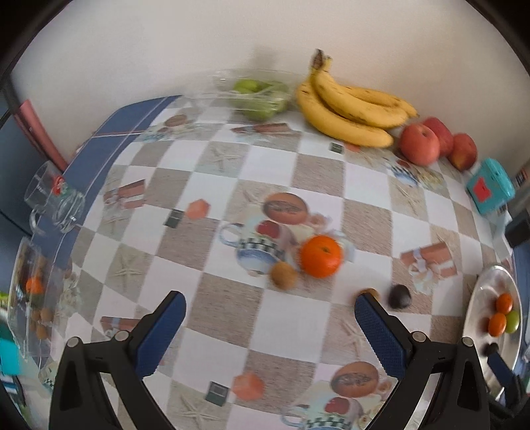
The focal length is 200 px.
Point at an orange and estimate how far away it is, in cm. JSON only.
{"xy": [321, 254], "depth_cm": 17.2}
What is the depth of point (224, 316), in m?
0.180
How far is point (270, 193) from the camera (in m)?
0.237
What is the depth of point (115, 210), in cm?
23.9
